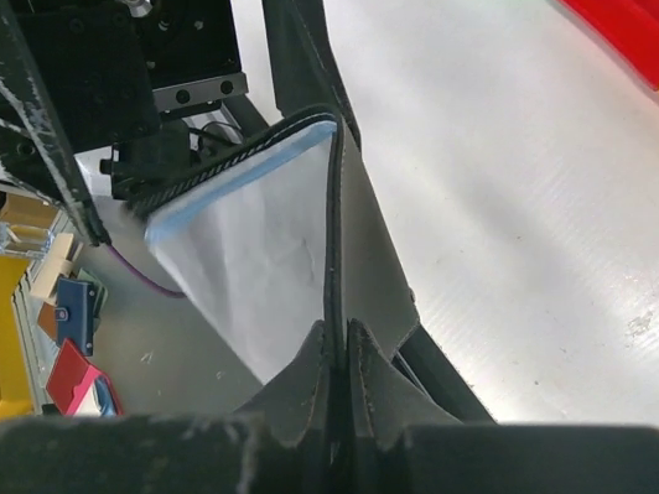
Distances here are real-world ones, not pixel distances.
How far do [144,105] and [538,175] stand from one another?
0.878 ft

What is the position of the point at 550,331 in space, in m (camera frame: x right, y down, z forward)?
(0.151, 0.057, 0.320)

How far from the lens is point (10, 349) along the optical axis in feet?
7.022

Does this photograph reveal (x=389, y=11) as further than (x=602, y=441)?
Yes

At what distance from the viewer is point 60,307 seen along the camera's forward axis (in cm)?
68.9

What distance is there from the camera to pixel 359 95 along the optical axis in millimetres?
461

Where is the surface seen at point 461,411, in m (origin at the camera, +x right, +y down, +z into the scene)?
(0.098, 0.123, 0.350)

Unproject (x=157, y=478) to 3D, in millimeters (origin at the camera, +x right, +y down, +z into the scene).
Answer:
(-11, 15, 31)

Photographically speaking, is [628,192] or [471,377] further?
[471,377]

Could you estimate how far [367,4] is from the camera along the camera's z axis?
0.474 metres

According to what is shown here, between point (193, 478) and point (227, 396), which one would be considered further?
point (227, 396)

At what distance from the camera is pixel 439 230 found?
0.385m

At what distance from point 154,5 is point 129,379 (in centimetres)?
53.5

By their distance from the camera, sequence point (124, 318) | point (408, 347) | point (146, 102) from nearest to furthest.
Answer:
point (146, 102), point (408, 347), point (124, 318)

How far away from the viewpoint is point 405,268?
40.0 cm

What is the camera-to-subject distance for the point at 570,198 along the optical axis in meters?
0.327

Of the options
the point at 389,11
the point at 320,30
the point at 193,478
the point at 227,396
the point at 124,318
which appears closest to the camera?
the point at 193,478

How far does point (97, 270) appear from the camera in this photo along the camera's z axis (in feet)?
2.358

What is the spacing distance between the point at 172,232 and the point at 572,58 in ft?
1.037

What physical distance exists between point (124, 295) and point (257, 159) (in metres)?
0.574

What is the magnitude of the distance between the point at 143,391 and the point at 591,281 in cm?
52.1

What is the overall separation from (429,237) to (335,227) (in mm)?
255

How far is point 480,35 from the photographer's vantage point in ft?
1.287
